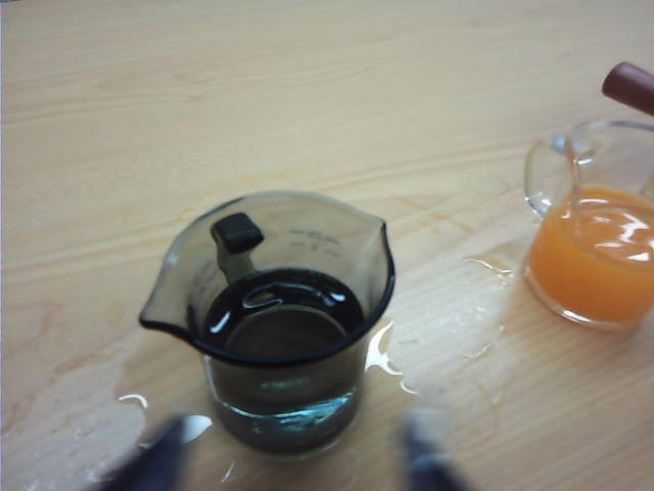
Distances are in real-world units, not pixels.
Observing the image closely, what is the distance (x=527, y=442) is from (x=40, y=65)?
36.9 cm

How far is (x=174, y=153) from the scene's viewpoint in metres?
0.254

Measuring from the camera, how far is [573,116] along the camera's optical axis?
11.76 inches

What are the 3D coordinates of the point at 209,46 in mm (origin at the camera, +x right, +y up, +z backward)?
(-95, 151, -352)

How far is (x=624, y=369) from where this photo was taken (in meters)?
0.170

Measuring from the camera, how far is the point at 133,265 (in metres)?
0.197

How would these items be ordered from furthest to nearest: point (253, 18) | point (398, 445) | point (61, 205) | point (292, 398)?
point (253, 18) > point (61, 205) > point (398, 445) > point (292, 398)

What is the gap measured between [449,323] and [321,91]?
0.193 m

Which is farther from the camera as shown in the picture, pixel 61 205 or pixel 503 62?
pixel 503 62

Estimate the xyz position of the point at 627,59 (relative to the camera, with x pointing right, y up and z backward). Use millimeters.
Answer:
(229, 147, -365)

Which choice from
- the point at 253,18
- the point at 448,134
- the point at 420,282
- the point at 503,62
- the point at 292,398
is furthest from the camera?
the point at 253,18

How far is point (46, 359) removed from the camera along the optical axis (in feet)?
0.540

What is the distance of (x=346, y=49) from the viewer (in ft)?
1.175

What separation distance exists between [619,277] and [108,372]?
7.09 inches

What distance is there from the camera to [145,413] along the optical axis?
152 mm

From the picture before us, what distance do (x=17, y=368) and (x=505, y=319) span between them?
18.0 cm

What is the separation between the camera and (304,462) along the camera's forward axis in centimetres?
14.3

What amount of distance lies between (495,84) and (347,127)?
12.1cm

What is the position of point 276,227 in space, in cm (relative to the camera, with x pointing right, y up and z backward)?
(-1.9, 0.6, -14.7)

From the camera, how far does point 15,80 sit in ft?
1.005

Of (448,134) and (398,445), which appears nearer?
(398,445)

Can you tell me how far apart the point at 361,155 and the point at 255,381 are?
0.558 ft
